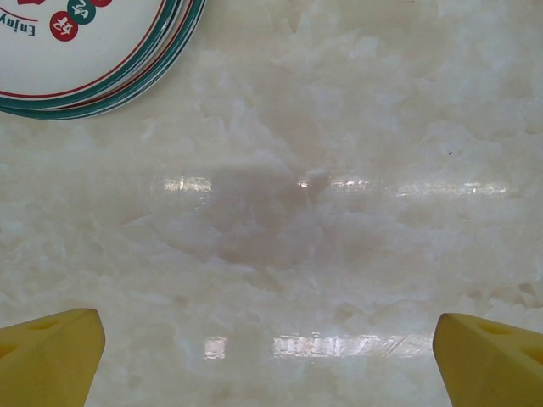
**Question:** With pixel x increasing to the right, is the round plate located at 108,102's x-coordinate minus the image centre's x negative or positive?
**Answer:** negative

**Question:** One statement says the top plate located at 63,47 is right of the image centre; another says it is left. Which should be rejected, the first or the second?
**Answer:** the first

